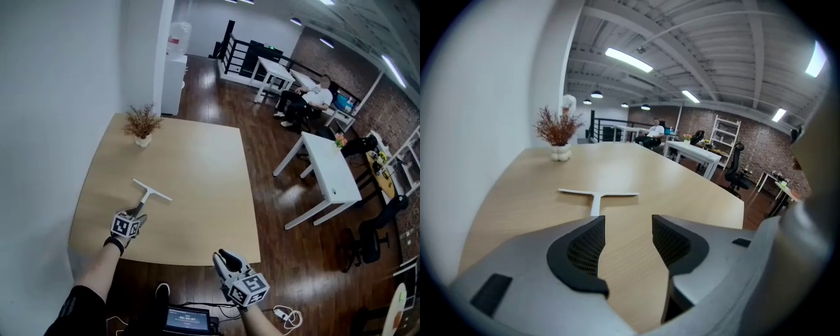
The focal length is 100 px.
What's the range from the camera to the surface at column 609, row 204? I need it in centimeters.
=> 27.7
Distance of the surface at column 620, row 250 from the lens? I need it in centimeters.
=> 16.5
Could you estimate how far the surface at column 718, row 199 is from the camera? I need it in centimeters.
=> 34.6
what is distance of the surface at column 705, row 179 to the camera
I need it in centimeters.
=> 50.0
How far apart, point to point, are the surface at column 705, row 179 and the surface at column 675, row 88? I need it in centimeters.
=> 517.9
